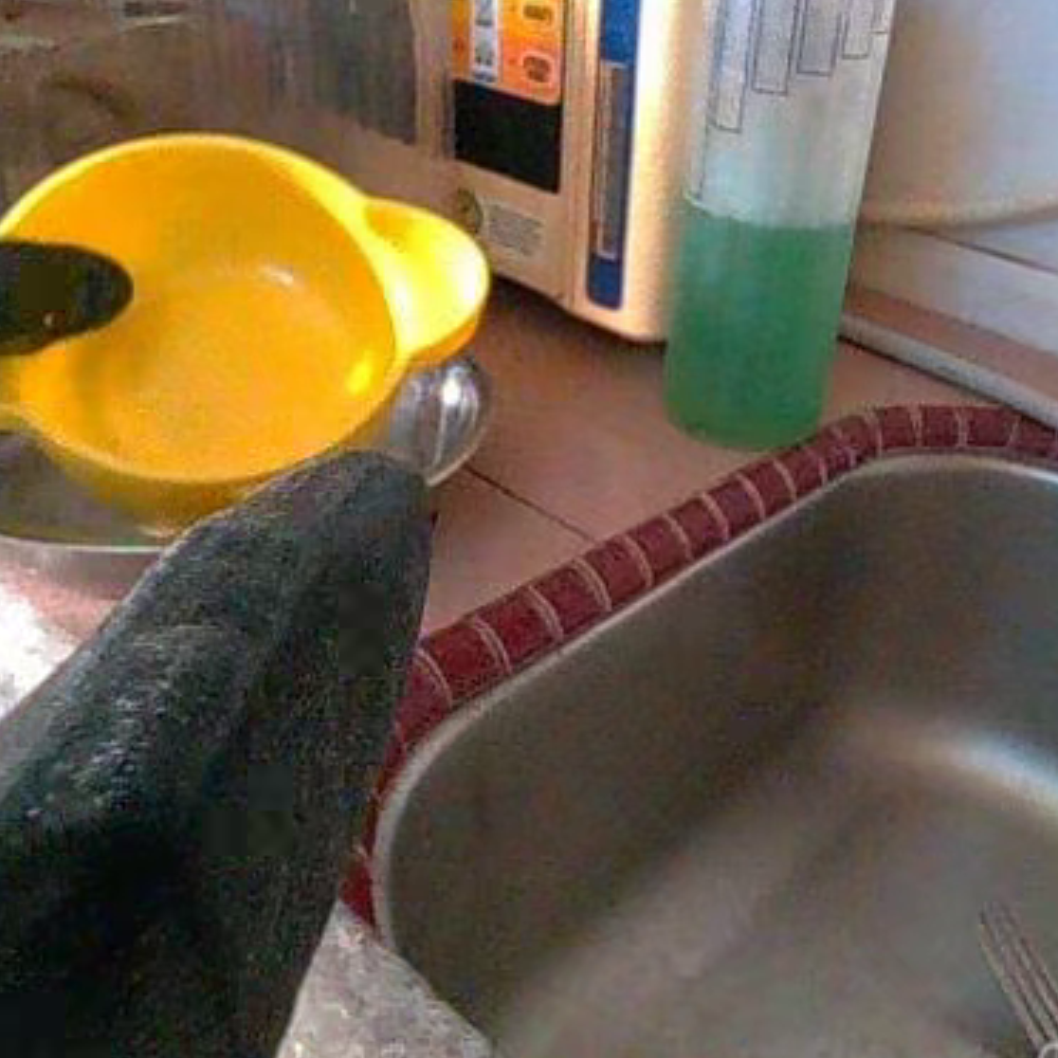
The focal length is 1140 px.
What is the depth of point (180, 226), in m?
0.32
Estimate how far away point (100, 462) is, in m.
0.27
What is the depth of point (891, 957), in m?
0.40
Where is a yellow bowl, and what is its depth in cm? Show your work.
Location: (294, 291)
Edge pixels: (131, 513), (289, 151)
Size in pixels = √((289 − 131)² + (513 − 151)²) = 395 px
Physical size ≈ 10.7 cm
Distance = focal length × physical size / size in pixels = 1140 × 10.7 / 395 = 30.9 cm
